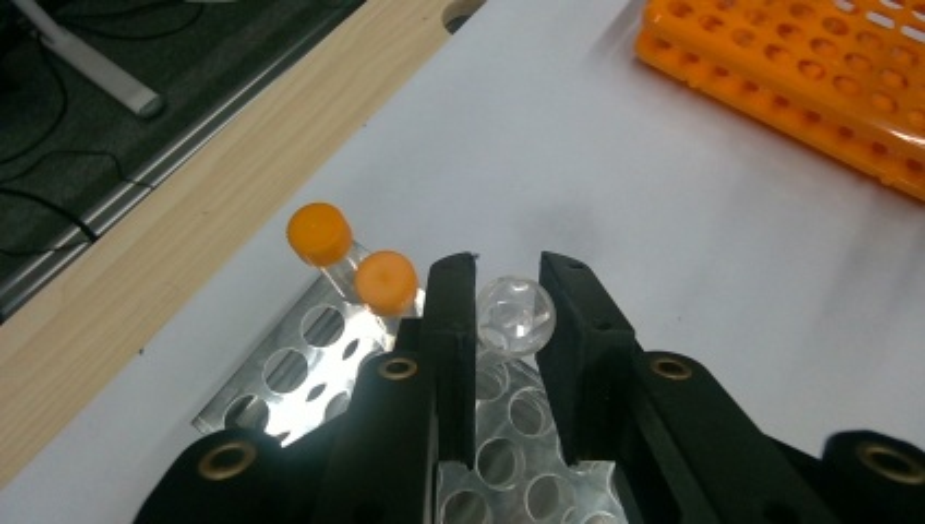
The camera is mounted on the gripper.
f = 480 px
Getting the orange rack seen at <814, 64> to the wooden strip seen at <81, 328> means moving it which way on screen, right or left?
Left.
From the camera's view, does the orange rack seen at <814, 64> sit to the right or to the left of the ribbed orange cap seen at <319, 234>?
Right.
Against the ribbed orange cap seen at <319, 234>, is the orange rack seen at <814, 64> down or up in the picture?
Up.
